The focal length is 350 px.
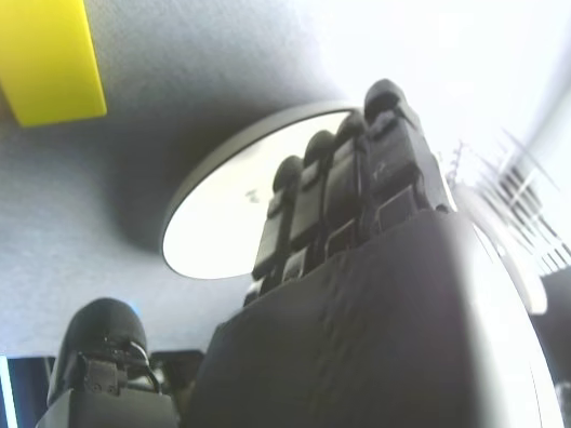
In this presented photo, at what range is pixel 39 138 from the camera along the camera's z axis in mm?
151

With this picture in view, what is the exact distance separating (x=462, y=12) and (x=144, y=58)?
186 mm

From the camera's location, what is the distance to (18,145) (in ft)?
0.49

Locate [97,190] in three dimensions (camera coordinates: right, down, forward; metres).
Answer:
(-0.100, -0.012, 0.191)

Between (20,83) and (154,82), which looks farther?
(154,82)

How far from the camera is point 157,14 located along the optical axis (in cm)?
13.3

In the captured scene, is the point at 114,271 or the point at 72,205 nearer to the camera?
the point at 72,205

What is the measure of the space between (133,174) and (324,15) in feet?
0.41

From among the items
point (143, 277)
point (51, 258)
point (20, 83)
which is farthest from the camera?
point (143, 277)

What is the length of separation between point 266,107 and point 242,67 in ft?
0.11

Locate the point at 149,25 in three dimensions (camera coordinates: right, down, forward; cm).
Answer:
(-5.1, -7.0, 13.4)

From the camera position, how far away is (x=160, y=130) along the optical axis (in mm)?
178

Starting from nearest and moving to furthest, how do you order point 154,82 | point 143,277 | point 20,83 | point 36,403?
point 20,83, point 154,82, point 143,277, point 36,403

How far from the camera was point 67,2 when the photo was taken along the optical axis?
100 mm

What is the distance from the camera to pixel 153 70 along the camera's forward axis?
0.492 ft

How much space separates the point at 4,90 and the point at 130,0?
0.05m

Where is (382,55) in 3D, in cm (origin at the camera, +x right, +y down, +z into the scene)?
(5.7, -9.3, 21.1)

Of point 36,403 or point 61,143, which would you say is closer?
point 61,143

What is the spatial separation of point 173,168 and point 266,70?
0.07m

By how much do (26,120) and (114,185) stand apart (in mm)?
71

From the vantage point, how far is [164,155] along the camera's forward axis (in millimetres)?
193

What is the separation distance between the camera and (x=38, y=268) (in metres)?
0.22

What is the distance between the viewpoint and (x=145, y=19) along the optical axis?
13.2 centimetres
